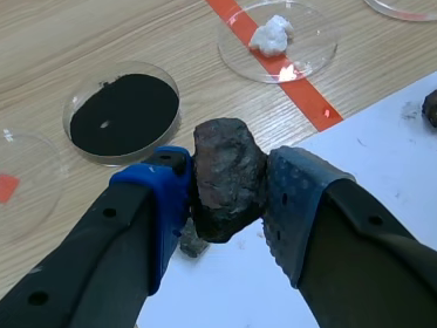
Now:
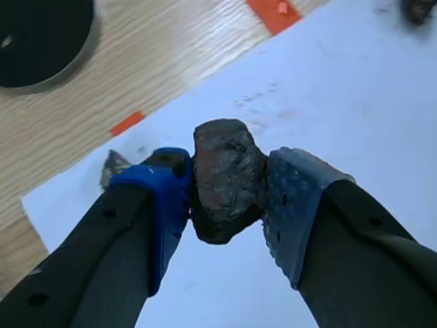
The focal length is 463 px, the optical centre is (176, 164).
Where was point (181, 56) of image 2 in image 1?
hidden
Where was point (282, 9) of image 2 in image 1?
[327, 114]
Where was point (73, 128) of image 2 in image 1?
hidden
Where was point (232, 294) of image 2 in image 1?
out of view
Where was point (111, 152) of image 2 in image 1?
hidden
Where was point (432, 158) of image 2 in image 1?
out of view
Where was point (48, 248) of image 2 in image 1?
hidden
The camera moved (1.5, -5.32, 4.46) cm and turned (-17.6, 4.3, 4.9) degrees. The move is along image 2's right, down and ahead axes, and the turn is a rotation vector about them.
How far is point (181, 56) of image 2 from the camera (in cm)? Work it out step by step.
In image 1: hidden, so can't triangulate
Depth ≈ 25.5 cm
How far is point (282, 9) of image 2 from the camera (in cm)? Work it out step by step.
In image 1: (327, 114)
Lens distortion: small
Without the rotation = (327, 114) rotated by (17.6, -4.3, -4.9) degrees = (289, -49)
Disparity in y = -49 - 9 = -58 px
Pixels from centre = -49 - 164 = -213 px
Depth = (focal length · move down - pixels from centre · move ahead) / disparity = (463 · (-5.32) - (-213) · 4.46) / (-58) = (-2463.16 - (-949.98)) / (-58) = -1513.18 / (-58) = 26.1 cm
